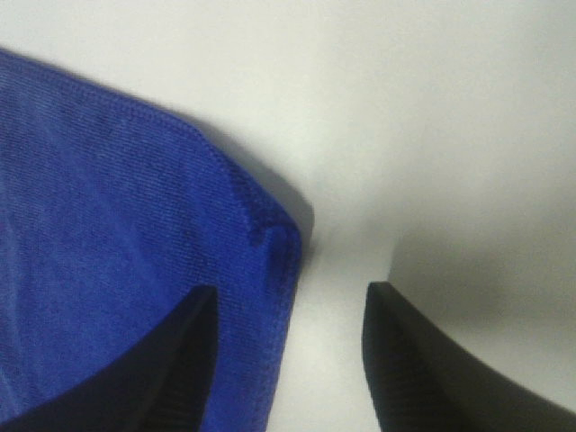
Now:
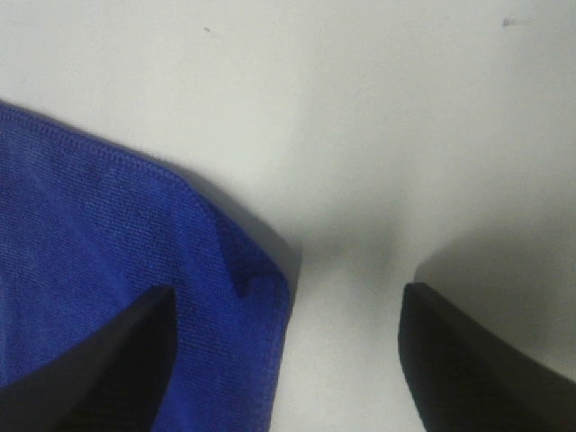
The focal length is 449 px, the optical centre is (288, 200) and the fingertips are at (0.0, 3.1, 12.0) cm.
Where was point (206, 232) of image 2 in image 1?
[219, 184]
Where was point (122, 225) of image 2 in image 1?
[134, 176]
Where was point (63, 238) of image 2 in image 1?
[74, 190]
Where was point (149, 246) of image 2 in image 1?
[161, 197]
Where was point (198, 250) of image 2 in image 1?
[210, 202]
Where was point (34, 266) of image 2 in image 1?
[45, 220]
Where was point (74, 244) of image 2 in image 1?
[85, 197]
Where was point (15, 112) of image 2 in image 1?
[25, 62]
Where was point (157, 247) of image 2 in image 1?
[169, 198]
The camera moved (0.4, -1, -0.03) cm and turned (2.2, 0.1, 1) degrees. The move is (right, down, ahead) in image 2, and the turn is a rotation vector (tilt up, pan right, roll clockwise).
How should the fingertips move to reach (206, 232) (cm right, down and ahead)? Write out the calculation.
Same point in image 1: (219, 184)
Lens distortion: small
Corrected for the turn = (219, 184) rotated by (-2.2, -0.1, -1) degrees = (218, 202)
Shift in y = 202 − 232 = -30 px
Pixels from centre = 202 − 200 = 2 px
Depth = (focal length × move down − pixels from centre × move ahead) / shift = (449 × (-1) − 2 × (-0.03)) / (-30) = (-449 − (-0.06)) / (-30) = -448.94 / (-30) = 15.0 cm
Right of the camera = (x − centre x) × depth / focal length = (206 − 288) × 15.0 / 449 = -2.7 cm
Down from the camera = (y − centre y) × depth / focal length = (232 − 200) × 15.0 / 449 = 1.1 cm
From the fingertips = (right, down, depth) − fingertips = (-2.7, 1.1, 15.0) − (0.0, 3.1, 12.0) = (-2.7, -2.0, 3.0) cm
If I closed now, would that point be between the fingertips? no
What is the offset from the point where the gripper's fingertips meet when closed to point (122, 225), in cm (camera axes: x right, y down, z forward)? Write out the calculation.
Same point in image 1: (134, 176)
Lens distortion: small
Corrected for the turn = (134, 176) rotated by (-2.2, -0.1, -1) degrees = (133, 196)
Shift in y = 196 − 225 = -29 px
Pixels from centre = 196 − 200 = -4 px
Depth = (focal length × move down − pixels from centre × move ahead) / shift = (449 × (-1) − (-4) × (-0.03)) / (-29) = (-449 − 0.12) / (-29) = -449.12 / (-29) = 15.5 cm
Right of the camera = (x − centre x) × depth / focal length = (122 − 288) × 15.5 / 449 = -5.7 cm
Down from the camera = (y − centre y) × depth / focal length = (225 − 200) × 15.5 / 449 = 0.9 cm
From the fingertips = (right, down, depth) − fingertips = (-5.7, 0.9, 15.5) − (0.0, 3.1, 12.0) = (-5.7, -2.2, 3.5) cm
If I closed now, would that point be between the fingertips? no
